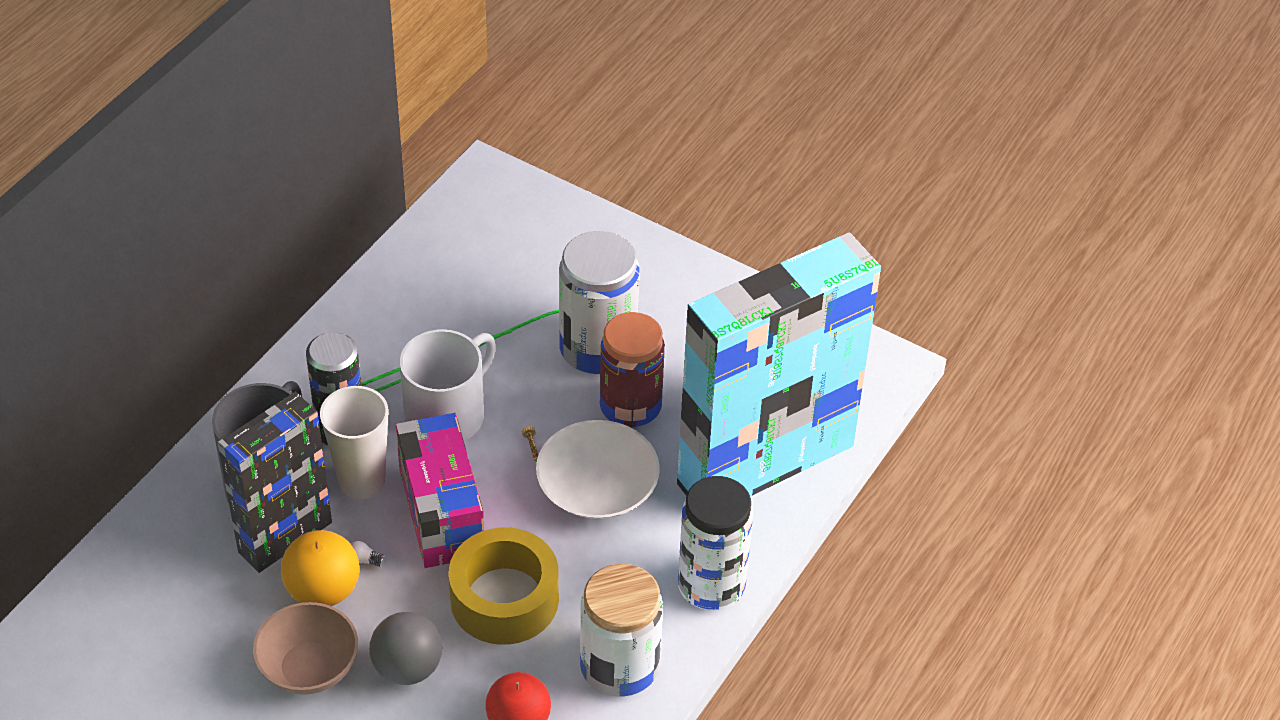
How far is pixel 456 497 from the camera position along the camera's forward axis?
2.287m

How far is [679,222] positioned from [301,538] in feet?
5.069

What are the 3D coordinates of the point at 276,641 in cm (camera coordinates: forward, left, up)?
(224.5, 35.9, -27.8)

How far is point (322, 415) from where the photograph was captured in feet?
7.565

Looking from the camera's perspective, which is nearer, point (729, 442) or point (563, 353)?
point (729, 442)

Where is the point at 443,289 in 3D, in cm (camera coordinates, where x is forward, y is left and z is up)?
(257.7, 22.2, 8.0)

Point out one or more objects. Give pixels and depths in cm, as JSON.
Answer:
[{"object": "jar", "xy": [715, 543], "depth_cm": 220.7}, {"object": "bolt", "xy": [529, 435], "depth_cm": 243.0}]

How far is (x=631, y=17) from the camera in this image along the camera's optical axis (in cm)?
402.9

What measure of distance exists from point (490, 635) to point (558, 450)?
9.43 inches

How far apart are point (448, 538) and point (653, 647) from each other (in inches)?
9.95

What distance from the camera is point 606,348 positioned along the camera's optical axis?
237.8 cm

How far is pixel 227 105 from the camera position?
2.466 meters

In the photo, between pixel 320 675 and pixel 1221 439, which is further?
pixel 1221 439

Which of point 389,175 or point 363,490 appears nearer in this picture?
point 363,490

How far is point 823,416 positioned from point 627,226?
1.348 ft

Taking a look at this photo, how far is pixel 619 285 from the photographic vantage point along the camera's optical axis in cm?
239.9

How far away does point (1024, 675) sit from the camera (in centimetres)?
315.0

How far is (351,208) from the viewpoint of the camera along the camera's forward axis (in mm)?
2809
